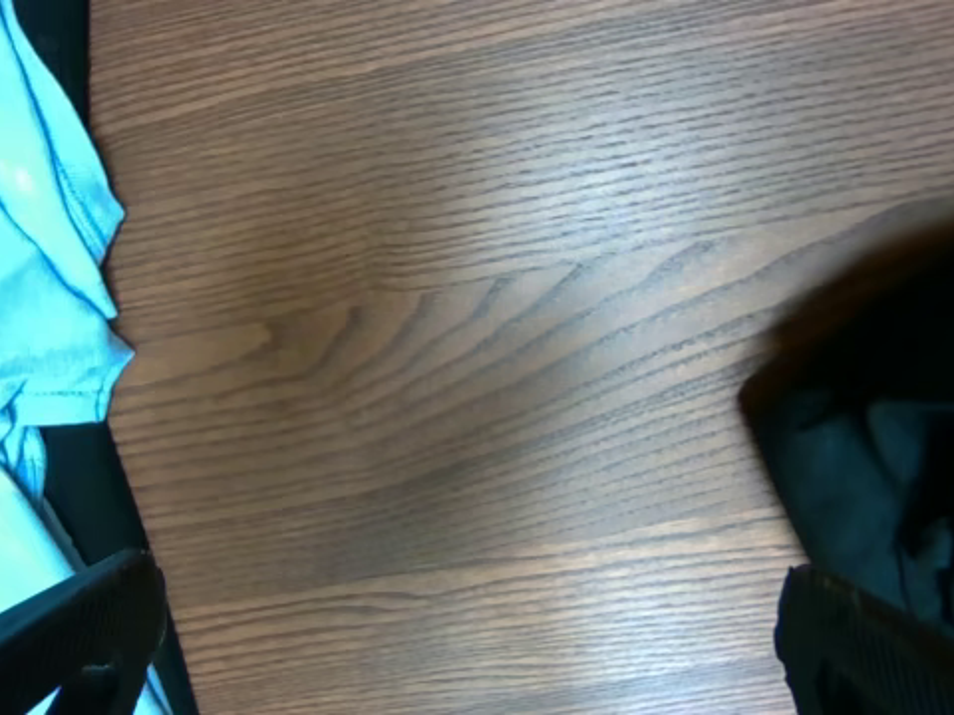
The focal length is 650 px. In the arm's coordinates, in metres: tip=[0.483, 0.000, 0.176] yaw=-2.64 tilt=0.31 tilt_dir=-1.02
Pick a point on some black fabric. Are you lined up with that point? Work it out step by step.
Black fabric: at (86, 483)
Spot straight below the gripper: (479, 375)
Error right in the image ≈ -0.170 m
Error up in the image ≈ -0.049 m
Image right, in the arm's axes = (cos(yaw), sin(yaw)) = (cos(-2.64), sin(-2.64)) = (-0.877, -0.481)
Image up, in the arm's axes = (-sin(yaw), cos(yaw)) = (0.481, -0.877)
Move = error right × image right + error up × image up = -0.170 × (-0.877, -0.481) + (-0.049) × (0.481, -0.877) = (0.126, 0.125) m
Target = tip + move = (0.483, 0.000) + (0.126, 0.125) = (0.609, 0.125) m
Length of the move = √(0.126² + 0.125²) = 0.177 m
Lined up (within 0.02 m)? 0.177 ≥ 0.02, so no
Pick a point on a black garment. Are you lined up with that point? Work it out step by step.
Black garment: at (935, 428)
Spot straight below the gripper: (479, 375)
Error right in the image ≈ 0.190 m
Error up in the image ≈ -0.018 m
Image right, in the arm's axes = (cos(yaw), sin(yaw)) = (cos(-2.64), sin(-2.64)) = (-0.877, -0.481)
Image up, in the arm's axes = (-sin(yaw), cos(yaw)) = (0.481, -0.877)
Move = error right × image right + error up × image up = 0.190 × (-0.877, -0.481) + (-0.018) × (0.481, -0.877) = (-0.175, -0.076) m
Target = tip + move = (0.483, 0.000) + (-0.175, -0.076) = (0.308, -0.076) m
Length of the move = √((-0.175)² + (-0.076)²) = 0.191 m
Lined up (within 0.02 m)? 0.191 ≥ 0.02, so no
